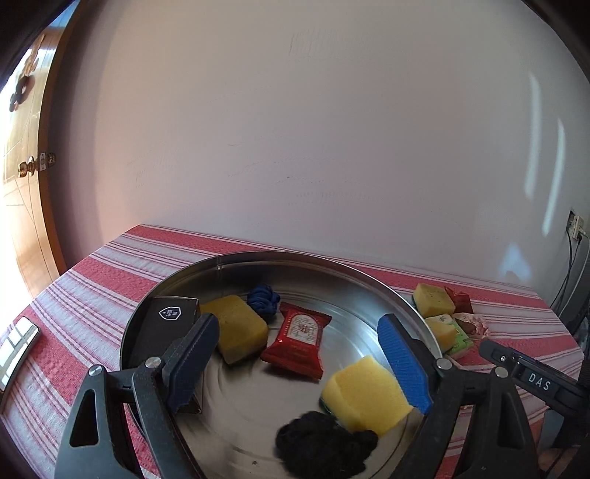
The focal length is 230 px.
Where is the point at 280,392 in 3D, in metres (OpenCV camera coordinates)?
(-0.014, 0.127, 0.178)

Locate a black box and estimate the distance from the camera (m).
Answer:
(162, 321), 0.160 m

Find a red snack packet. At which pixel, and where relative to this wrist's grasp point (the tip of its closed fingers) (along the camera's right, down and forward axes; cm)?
(299, 339), offset (0.3, 4.8, 7.6)

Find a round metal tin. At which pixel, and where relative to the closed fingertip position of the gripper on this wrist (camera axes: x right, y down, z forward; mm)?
[258,258], offset (-48, -28, 156)

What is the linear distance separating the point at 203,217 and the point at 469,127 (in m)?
0.59

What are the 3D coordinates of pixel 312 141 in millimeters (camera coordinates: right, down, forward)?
(28, -197, 366)

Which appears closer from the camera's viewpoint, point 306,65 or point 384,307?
point 384,307

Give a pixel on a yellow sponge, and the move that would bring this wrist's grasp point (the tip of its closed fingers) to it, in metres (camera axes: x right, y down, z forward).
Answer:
[240,328], offset (-0.053, 0.036, 0.072)

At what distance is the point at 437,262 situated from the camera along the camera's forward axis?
17.25 inches

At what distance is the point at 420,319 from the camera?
0.19 meters

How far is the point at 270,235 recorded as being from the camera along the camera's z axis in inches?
18.06

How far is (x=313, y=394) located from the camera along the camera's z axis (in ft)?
0.59

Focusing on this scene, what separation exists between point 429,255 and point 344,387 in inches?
15.22

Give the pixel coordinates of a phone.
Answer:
(18,346)

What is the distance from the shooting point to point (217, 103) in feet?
1.14

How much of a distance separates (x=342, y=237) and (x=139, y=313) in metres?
0.37

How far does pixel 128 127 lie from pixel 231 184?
32.6 centimetres

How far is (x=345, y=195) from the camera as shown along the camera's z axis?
0.40m

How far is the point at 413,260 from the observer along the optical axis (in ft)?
1.46

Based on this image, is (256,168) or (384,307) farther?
(256,168)

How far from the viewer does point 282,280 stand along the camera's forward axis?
29.7 centimetres

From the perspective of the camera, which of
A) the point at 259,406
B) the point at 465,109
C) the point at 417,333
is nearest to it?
the point at 259,406
